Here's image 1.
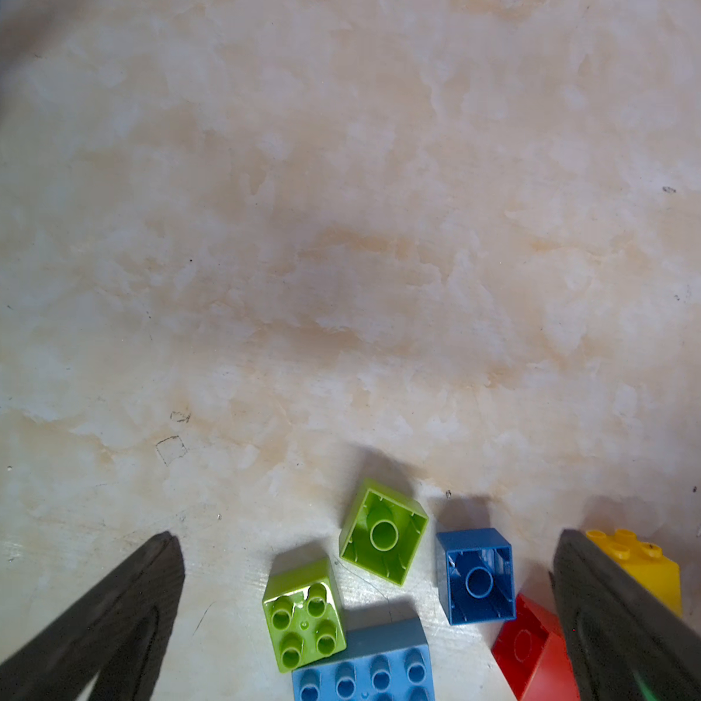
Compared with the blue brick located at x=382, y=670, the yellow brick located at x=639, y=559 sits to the right in the photo.
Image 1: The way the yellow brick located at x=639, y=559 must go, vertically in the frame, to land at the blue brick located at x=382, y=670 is down.
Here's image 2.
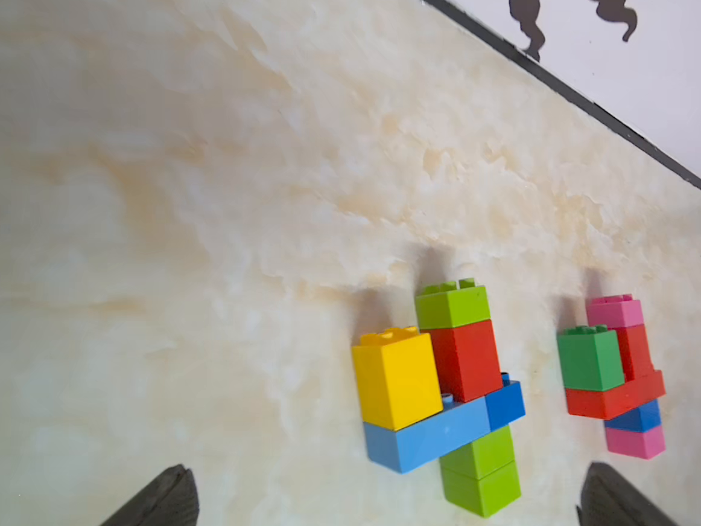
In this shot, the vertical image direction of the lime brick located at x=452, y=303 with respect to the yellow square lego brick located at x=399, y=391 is up.
